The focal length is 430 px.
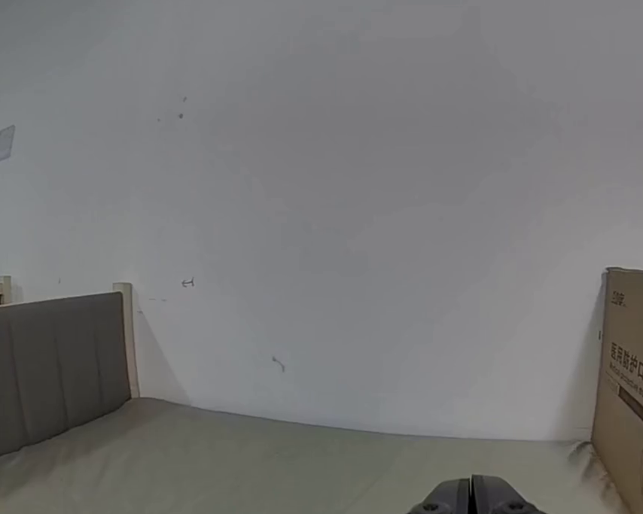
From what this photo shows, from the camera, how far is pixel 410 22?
114.4 cm

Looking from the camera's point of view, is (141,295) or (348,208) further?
(141,295)

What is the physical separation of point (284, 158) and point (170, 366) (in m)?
0.776

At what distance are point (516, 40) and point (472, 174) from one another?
427 millimetres

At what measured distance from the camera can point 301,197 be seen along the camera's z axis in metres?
1.247

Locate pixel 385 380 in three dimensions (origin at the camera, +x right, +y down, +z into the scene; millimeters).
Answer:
(169, 343, 1155)

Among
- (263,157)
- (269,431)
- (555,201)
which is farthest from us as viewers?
(263,157)

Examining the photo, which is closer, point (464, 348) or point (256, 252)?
point (464, 348)

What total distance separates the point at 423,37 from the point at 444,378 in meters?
0.977

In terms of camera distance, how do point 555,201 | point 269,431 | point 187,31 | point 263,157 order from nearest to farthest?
point 555,201
point 269,431
point 263,157
point 187,31

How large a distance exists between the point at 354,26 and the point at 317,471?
1217 mm

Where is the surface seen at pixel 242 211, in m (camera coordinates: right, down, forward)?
(-0.244, -0.136, 1.316)

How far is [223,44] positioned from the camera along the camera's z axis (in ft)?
4.497

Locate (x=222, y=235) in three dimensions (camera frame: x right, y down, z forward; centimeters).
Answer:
(-31.1, -6.9, 134.2)

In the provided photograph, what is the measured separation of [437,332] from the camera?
1104mm

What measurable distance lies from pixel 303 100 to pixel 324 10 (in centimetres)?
31.0

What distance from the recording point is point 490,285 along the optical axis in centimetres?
105.5

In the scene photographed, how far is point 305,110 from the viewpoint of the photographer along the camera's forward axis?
125.0cm

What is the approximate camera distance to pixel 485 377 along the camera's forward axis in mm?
1058

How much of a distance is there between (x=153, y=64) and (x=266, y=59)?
1.651 feet

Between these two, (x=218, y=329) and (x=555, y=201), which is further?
(x=218, y=329)

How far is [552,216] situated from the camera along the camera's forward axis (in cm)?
99.7

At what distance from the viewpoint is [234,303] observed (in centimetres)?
132.5
